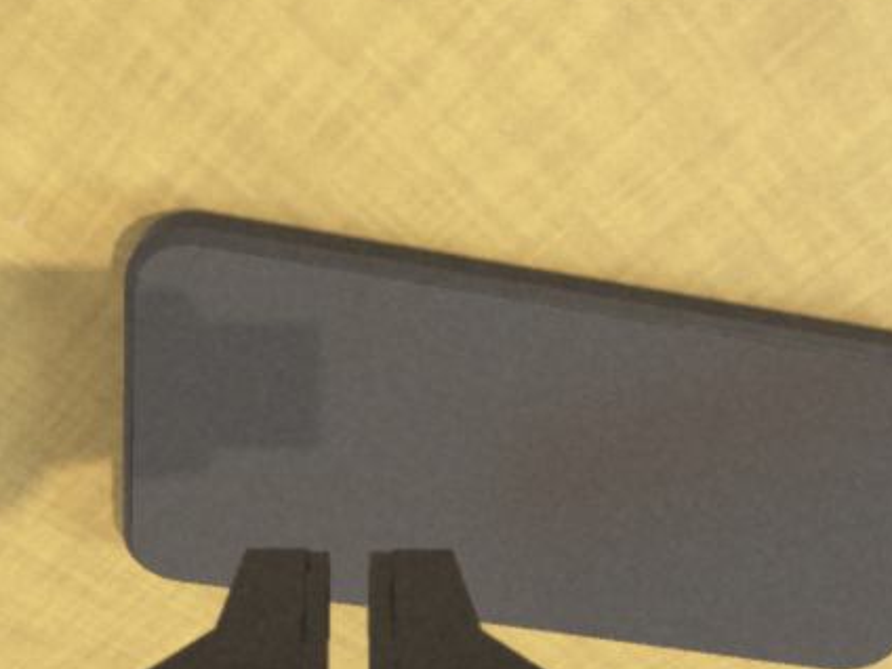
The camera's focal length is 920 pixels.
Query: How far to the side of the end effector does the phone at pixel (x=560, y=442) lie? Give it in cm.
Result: 3.5 cm right
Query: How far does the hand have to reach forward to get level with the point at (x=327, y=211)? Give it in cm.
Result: About 6.1 cm
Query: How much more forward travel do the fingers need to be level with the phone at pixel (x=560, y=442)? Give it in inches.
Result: About 2.1 in
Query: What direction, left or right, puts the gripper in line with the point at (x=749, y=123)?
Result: Right
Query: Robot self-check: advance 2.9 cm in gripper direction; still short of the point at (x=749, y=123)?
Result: Yes
